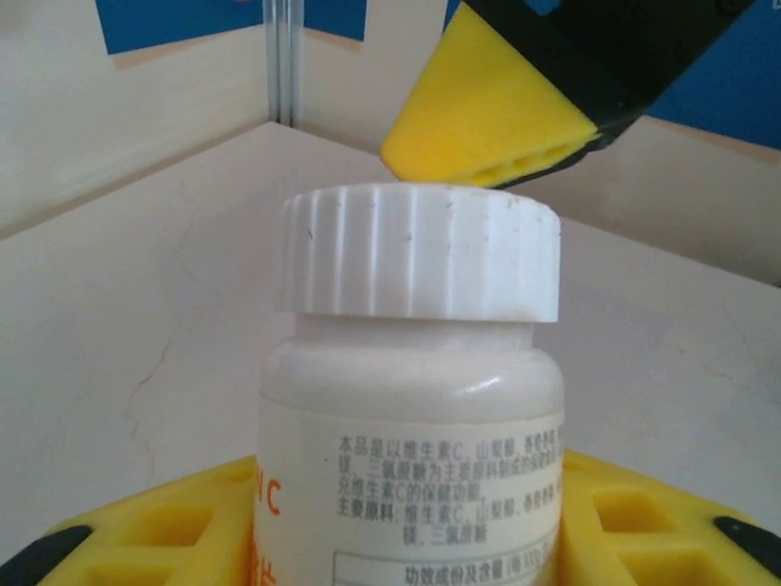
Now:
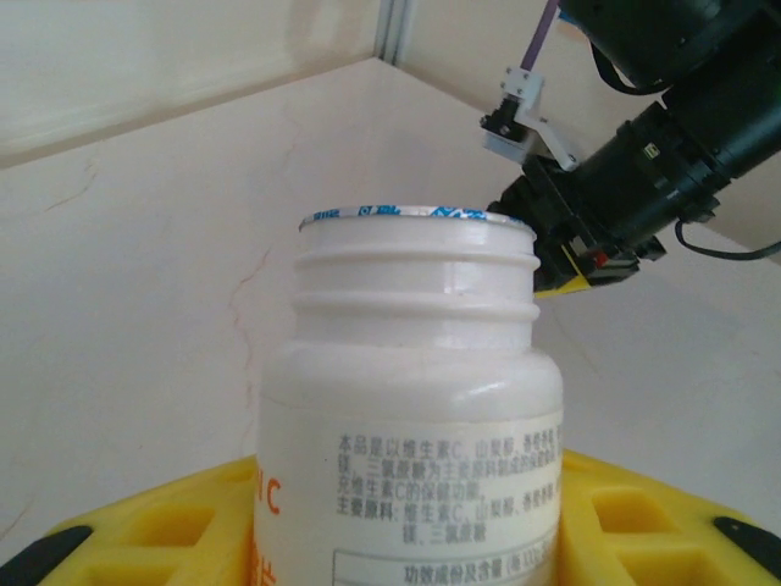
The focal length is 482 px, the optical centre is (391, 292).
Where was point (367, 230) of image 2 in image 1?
moved
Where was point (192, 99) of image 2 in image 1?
[76, 194]
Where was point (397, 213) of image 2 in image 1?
moved
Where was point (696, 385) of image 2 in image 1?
[633, 396]
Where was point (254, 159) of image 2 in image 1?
[148, 246]
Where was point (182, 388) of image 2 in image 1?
hidden
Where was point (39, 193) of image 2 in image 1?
out of view
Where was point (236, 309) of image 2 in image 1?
[134, 417]
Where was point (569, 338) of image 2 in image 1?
hidden
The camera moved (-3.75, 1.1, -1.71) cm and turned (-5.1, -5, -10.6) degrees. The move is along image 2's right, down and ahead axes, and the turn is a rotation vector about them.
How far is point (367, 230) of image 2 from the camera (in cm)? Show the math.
Match in image 1: it moved, so can't triangulate
Estimated depth: about 6.0 cm
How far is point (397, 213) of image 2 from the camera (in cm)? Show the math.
Match in image 1: it moved, so can't triangulate
Estimated depth: about 5.9 cm
